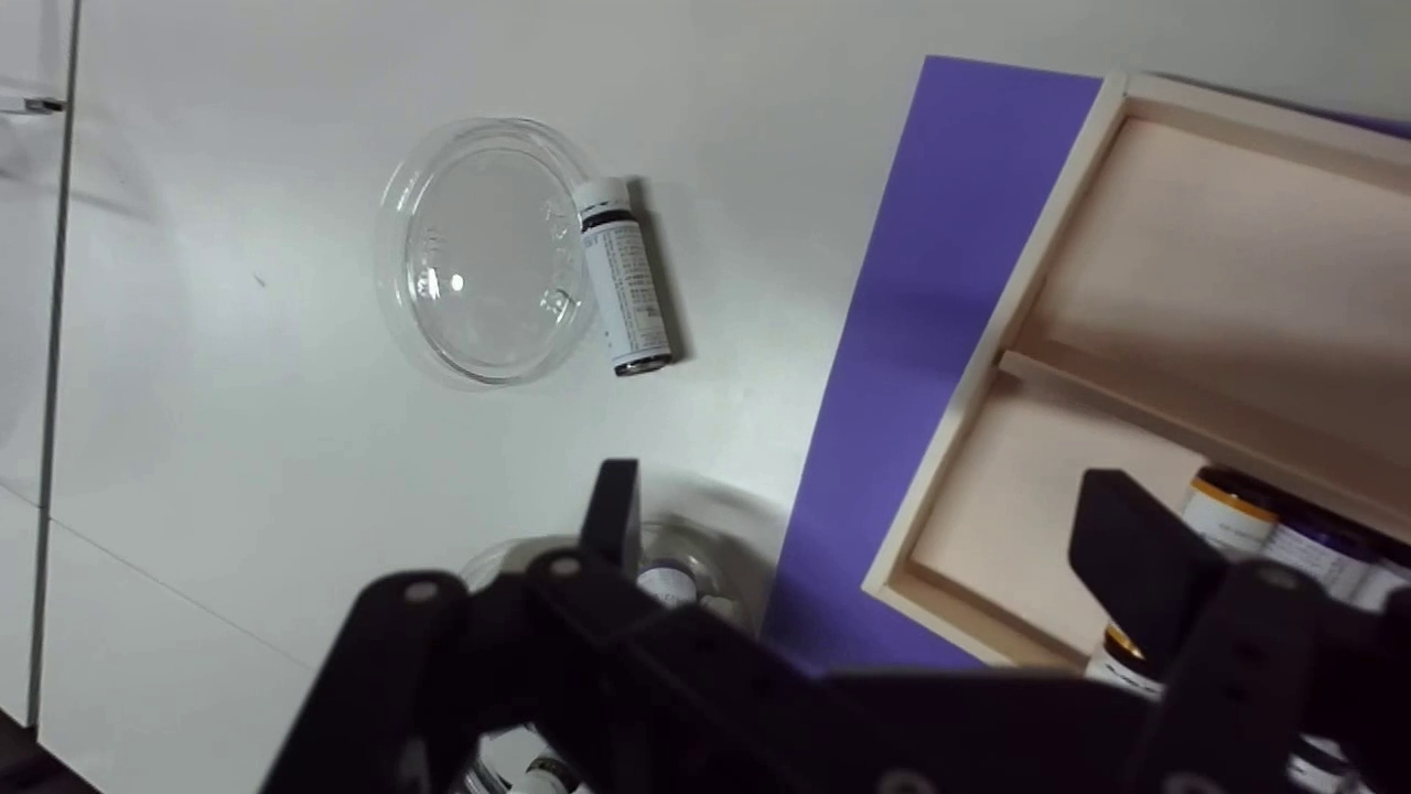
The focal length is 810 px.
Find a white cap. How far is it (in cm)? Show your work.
Location: (600, 196)
Endpoints: (574, 200), (627, 191)
Apparent span = sqrt((627 - 574)^2 + (200 - 191)^2) = 54 px
Physical span: about 2.1 cm
Distance = focal length * physical span / apparent span = 810 * 2.1 / 54 = 31.5 cm
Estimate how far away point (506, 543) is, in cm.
38.3
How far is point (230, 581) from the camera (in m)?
0.477
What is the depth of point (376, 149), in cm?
39.5
